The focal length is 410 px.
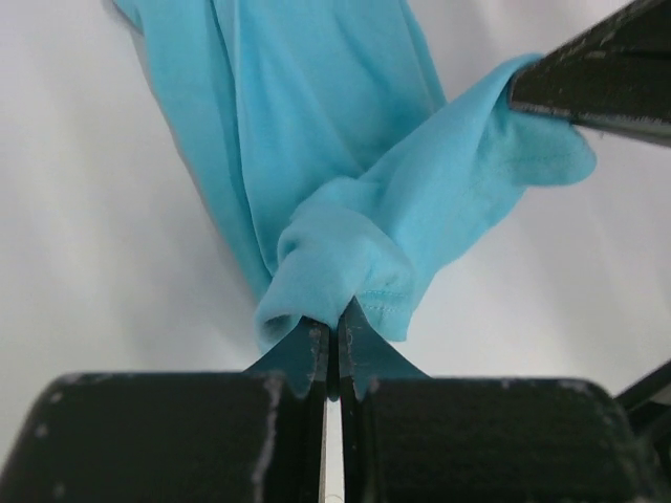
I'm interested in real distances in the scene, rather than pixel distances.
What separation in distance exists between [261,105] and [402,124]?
85 millimetres

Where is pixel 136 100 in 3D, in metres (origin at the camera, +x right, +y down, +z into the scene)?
(-0.106, -0.081, 0.213)

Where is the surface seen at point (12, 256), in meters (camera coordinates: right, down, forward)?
(-0.157, 0.001, 0.195)

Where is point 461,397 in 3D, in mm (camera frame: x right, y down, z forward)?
(10, 12, 33)

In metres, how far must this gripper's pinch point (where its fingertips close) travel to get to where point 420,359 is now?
0.122

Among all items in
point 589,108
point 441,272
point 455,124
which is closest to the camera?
point 589,108

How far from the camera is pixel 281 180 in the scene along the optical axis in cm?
21.9

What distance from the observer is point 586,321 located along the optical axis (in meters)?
0.292

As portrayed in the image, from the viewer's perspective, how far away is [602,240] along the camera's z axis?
302 mm

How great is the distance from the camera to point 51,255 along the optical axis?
0.198 meters

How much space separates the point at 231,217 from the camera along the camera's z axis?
215 millimetres

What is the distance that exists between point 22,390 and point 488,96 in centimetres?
24.3

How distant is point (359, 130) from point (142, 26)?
0.125 metres

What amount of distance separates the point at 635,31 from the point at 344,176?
139 millimetres

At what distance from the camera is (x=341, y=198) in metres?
0.201

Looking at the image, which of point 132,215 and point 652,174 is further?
point 652,174

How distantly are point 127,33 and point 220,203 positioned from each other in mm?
103

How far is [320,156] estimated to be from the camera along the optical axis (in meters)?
0.228

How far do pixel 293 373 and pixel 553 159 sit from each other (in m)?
0.152

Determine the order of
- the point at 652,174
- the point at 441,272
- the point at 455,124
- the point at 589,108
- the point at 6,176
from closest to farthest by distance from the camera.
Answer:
the point at 589,108, the point at 455,124, the point at 6,176, the point at 441,272, the point at 652,174

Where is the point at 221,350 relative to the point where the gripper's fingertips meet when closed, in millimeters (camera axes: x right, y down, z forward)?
(-60, 33, 65)

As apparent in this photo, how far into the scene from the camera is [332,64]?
0.238 metres

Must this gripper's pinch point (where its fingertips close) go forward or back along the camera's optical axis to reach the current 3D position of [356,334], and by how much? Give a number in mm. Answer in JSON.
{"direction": "back", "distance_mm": 48}

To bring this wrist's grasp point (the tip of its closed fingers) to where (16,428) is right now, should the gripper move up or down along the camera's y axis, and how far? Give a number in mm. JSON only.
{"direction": "down", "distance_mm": 62}

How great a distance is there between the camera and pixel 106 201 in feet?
0.671

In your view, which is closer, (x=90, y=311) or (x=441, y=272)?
(x=90, y=311)
